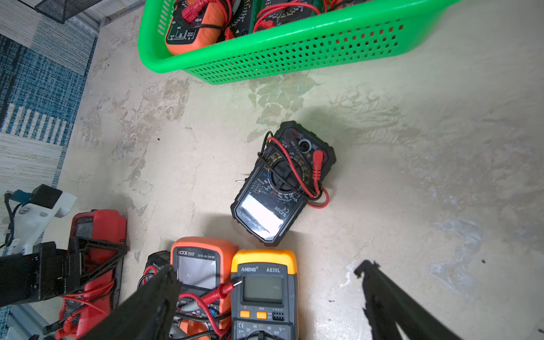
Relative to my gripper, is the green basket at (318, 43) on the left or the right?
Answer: right
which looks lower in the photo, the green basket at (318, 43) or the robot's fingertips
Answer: the robot's fingertips
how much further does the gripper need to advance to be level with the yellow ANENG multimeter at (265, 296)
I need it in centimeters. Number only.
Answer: 5.5
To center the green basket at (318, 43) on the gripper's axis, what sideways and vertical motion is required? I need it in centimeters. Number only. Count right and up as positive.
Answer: (4.7, 10.7)
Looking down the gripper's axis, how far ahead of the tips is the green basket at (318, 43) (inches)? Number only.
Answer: 6.3
